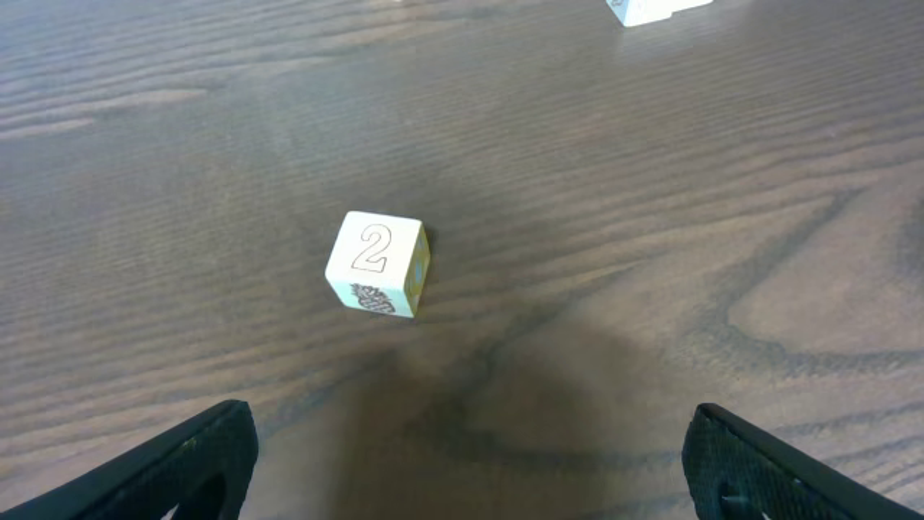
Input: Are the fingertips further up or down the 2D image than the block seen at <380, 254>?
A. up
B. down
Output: B
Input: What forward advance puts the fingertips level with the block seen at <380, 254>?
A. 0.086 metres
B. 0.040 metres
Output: A
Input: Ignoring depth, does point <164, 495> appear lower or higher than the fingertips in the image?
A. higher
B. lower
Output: B
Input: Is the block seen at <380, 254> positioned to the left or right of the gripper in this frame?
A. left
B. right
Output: A
